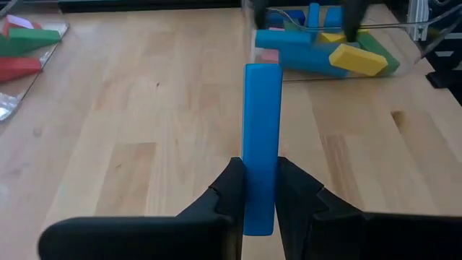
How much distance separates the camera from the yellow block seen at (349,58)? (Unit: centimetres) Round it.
30 cm.
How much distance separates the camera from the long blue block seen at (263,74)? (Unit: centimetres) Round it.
9 cm.
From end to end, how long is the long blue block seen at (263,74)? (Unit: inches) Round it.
I'd put the long blue block seen at (263,74) at 3 in.
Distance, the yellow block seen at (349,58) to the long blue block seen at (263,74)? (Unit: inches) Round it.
Approximately 10 in.
